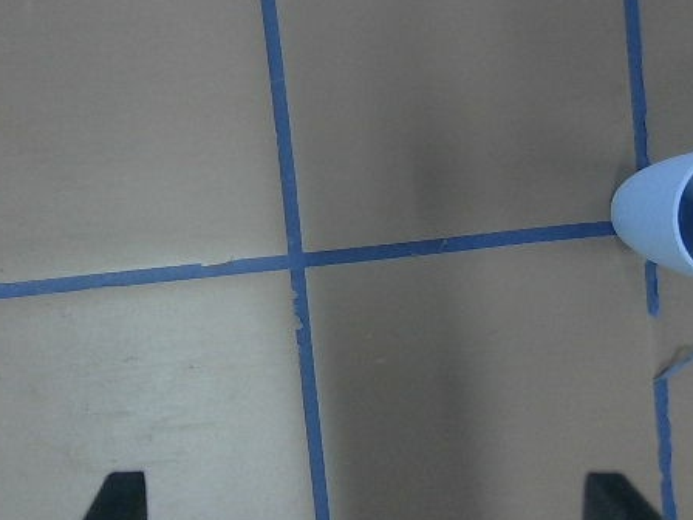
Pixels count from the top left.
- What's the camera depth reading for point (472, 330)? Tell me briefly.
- The camera is separated from point (472, 330) by 494 mm.
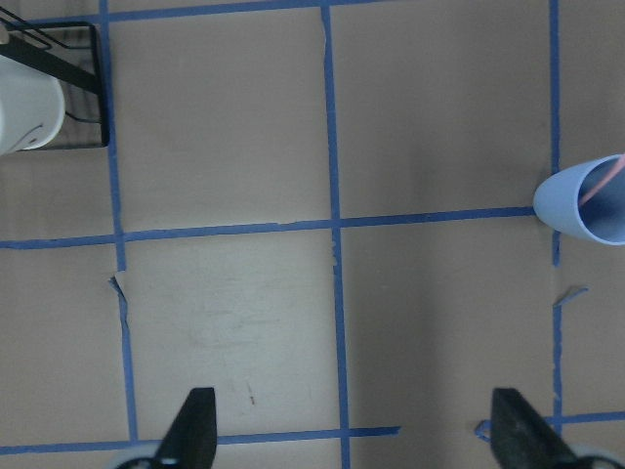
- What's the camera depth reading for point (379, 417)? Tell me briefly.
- The camera is separated from point (379, 417) by 509 mm.
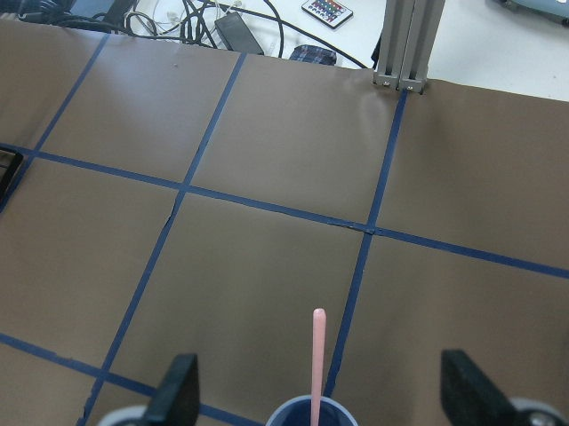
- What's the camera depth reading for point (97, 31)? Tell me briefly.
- The camera is separated from point (97, 31) by 597 mm.
